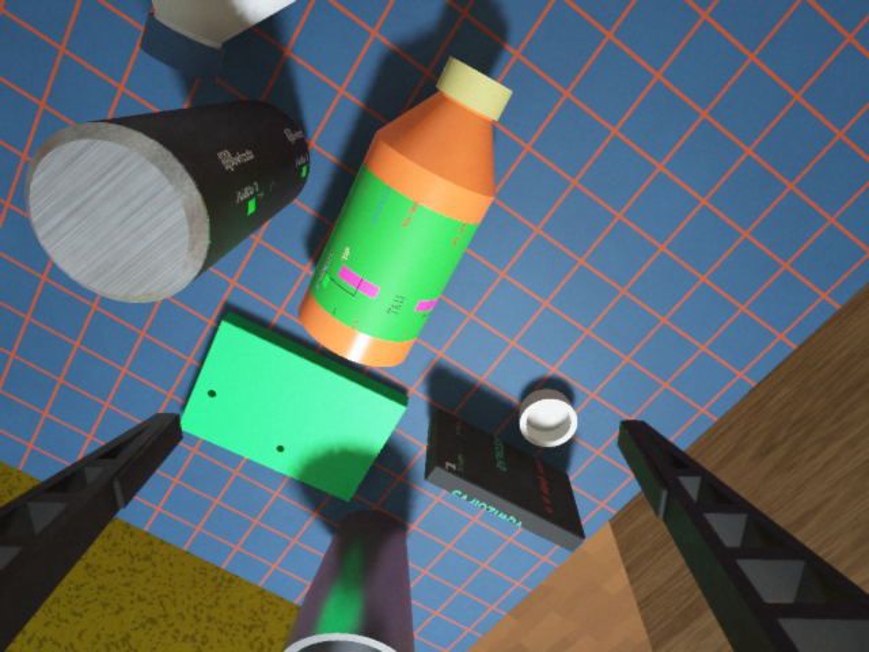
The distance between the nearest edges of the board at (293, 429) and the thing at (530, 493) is 18 millimeters.
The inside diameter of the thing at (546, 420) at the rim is 26 millimeters.
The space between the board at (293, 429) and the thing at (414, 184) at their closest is 39 millimeters.
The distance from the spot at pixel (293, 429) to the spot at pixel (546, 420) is 151 millimeters.
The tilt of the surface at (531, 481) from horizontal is 90 degrees.
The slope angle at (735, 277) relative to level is 0 degrees.
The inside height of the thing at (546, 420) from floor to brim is 10 millimeters.
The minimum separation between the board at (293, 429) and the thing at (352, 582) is 16 millimeters.
